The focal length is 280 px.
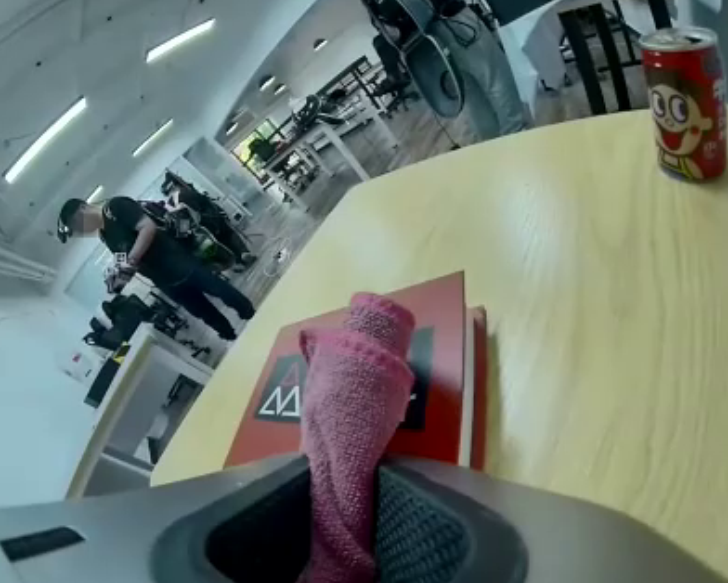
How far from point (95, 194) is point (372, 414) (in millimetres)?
6754

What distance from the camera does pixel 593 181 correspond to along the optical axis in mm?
179

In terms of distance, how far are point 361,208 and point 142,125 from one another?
683.4 centimetres

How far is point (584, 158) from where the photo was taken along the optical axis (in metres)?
0.20

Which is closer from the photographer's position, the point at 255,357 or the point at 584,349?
the point at 584,349

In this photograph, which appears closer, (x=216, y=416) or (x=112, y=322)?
(x=216, y=416)

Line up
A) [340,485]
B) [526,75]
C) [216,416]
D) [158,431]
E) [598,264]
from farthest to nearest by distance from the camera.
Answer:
[158,431]
[526,75]
[216,416]
[598,264]
[340,485]

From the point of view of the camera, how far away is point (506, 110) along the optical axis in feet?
3.94

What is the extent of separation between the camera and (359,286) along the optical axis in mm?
286

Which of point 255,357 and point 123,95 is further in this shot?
point 123,95

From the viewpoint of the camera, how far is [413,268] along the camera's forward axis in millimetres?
250

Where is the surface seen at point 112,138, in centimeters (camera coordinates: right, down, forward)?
(-486.5, -311.1, 397.0)

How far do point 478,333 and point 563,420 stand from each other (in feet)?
0.22

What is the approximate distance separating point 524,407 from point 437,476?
2.92 inches

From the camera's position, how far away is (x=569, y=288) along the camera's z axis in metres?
0.15

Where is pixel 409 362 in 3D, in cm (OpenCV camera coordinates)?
(2.3, 3.6, 13.7)

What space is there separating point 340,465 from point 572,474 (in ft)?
0.32

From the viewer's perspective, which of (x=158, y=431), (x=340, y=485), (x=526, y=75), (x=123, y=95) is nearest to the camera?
(x=340, y=485)

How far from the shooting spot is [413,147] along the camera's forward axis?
2.61 meters

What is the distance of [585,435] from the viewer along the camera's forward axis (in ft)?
0.32

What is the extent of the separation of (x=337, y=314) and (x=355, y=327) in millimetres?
107

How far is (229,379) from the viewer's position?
34.0 cm

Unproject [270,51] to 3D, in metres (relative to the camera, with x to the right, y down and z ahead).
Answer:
(-1.601, -4.326, 4.025)
